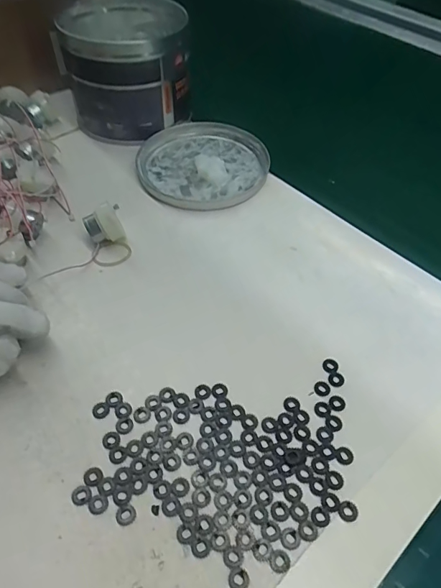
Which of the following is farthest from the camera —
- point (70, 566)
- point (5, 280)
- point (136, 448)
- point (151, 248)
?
point (151, 248)

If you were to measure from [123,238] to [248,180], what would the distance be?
0.143 meters

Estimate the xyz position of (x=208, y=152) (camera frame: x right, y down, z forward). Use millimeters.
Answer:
(-13, -148, 462)

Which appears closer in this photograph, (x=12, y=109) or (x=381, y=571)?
(x=381, y=571)

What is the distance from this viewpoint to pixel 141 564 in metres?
0.226

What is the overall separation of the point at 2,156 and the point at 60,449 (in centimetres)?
27.1

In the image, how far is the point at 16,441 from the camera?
264mm

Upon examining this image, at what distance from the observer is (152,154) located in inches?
18.00

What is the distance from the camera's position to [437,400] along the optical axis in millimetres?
292

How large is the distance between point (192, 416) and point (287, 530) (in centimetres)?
8.4

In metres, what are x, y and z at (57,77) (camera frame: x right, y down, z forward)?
(-0.191, -0.253, 0.514)

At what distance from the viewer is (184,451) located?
10.41 inches

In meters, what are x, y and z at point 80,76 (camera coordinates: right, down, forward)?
(-0.135, -0.210, 0.425)

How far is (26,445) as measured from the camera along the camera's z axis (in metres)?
0.263

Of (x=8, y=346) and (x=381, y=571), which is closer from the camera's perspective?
(x=381, y=571)

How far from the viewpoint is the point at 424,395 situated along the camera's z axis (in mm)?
295

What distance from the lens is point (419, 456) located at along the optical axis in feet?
0.876

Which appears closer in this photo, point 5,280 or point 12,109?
point 5,280

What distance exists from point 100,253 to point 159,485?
0.195 m

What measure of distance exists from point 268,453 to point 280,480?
0.054ft

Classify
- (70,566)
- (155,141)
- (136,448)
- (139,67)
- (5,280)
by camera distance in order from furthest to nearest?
(155,141), (139,67), (5,280), (136,448), (70,566)

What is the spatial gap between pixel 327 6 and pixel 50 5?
489 mm

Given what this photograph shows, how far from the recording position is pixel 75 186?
1.490 ft
